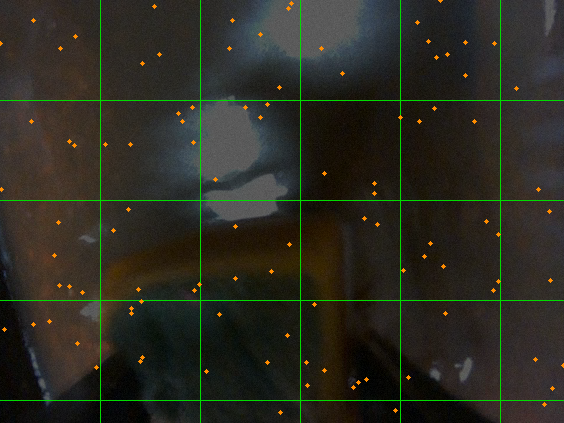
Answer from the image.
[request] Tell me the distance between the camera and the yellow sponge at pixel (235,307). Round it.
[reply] 7 cm
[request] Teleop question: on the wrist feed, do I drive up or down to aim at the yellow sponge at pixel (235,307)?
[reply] up
